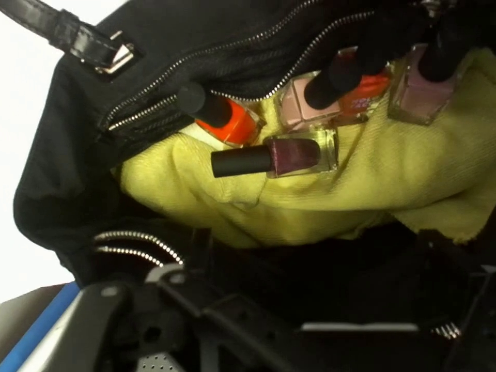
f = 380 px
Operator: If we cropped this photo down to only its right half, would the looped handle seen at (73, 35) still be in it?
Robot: No.
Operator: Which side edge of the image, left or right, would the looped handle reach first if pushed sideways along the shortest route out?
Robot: Left.
